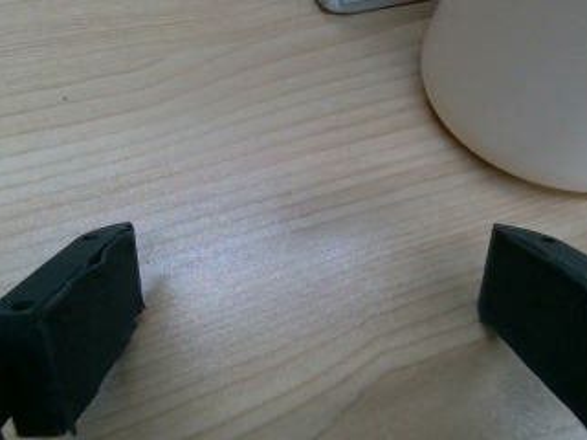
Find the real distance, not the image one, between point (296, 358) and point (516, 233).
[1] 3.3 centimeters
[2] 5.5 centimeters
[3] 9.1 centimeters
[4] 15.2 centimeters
[2]
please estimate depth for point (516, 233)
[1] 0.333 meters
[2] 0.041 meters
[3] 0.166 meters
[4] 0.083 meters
[4]
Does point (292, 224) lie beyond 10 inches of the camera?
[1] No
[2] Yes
[1]
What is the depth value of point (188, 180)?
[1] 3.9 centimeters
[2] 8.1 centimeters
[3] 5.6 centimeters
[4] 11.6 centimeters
[4]
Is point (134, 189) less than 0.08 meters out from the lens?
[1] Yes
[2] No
[2]
